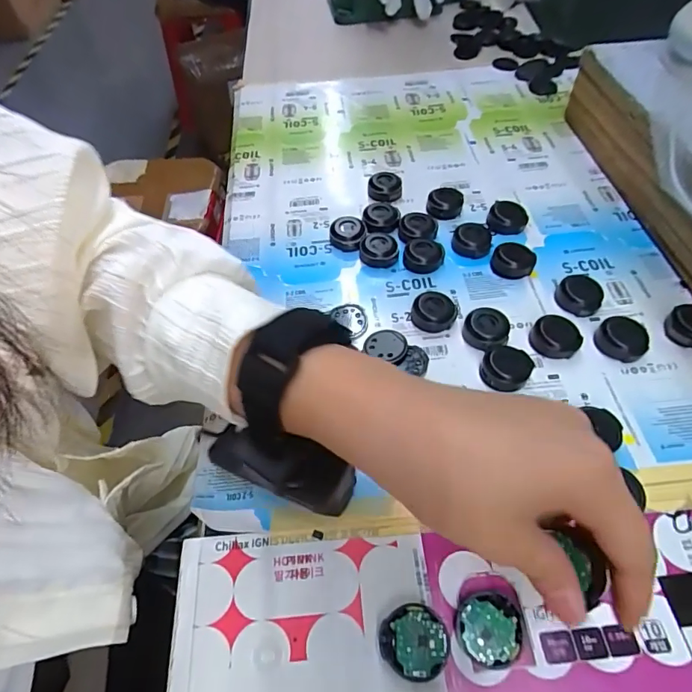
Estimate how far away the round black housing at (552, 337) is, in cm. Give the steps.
Endpoints: (528, 336), (582, 337)
Real size ≈ 3.6 cm
Size in the image = √((582 − 528)² + (337 − 336)²) = 54 px
Focal length ≈ 460 px
Depth = focal length × real size ÷ size in the image = 460 × 3.6 ÷ 54 = 30.7 cm
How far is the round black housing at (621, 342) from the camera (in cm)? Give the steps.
Endpoints: (593, 339), (649, 339)
Real size ≈ 3.7 cm
Size in the image = 649 − 593 = 56 px
Depth = focal length × real size ÷ size in the image = 460 × 3.7 ÷ 56 = 30.4 cm
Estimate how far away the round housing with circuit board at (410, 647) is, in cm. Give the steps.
Endpoints: (414, 602), (414, 682)
Real size ≈ 3.7 cm
Size in the image = 682 − 602 = 80 px
Depth = focal length × real size ÷ size in the image = 460 × 3.7 ÷ 80 = 21.3 cm
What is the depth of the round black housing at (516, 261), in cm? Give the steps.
Endpoints: (489, 260), (536, 260)
Real size ≈ 3.5 cm
Size in the image = 536 − 489 = 47 px
Depth = focal length × real size ÷ size in the image = 460 × 3.5 ÷ 47 = 34.3 cm
